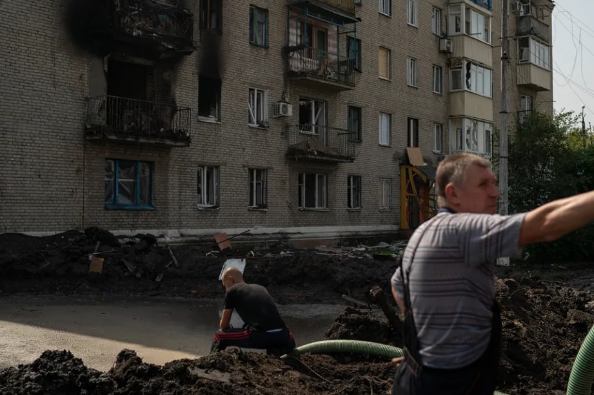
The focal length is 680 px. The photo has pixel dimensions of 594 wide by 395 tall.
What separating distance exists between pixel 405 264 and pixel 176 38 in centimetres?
1742

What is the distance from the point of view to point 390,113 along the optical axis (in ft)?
97.6

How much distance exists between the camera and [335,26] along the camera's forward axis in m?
26.8

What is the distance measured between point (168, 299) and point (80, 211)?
5.17 metres

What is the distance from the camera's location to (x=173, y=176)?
66.9 ft

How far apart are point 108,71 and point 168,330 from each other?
11.7 metres

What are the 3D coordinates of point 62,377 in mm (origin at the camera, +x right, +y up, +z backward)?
(-1989, -1533, -5881)

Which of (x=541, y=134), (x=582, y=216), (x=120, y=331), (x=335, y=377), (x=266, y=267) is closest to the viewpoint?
(x=582, y=216)

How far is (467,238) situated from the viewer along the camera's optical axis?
8.71ft

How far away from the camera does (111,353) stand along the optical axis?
8973 millimetres

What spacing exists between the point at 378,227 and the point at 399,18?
31.4 feet

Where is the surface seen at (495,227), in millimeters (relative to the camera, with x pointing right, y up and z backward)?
(756, -115, -2558)

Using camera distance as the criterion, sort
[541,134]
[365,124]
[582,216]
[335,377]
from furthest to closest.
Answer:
[365,124] → [541,134] → [335,377] → [582,216]

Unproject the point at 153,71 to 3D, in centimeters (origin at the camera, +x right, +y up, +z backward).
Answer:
(-427, 377, -2016)

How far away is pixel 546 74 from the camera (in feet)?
133

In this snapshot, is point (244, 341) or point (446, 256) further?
point (244, 341)

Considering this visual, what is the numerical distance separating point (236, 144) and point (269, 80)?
288 centimetres

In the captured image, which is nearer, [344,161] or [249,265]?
[249,265]

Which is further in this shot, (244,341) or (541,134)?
(541,134)

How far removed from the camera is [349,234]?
2705 centimetres

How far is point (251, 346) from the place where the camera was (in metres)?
6.93

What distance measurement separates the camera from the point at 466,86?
33.6 meters

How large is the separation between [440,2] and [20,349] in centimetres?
2865
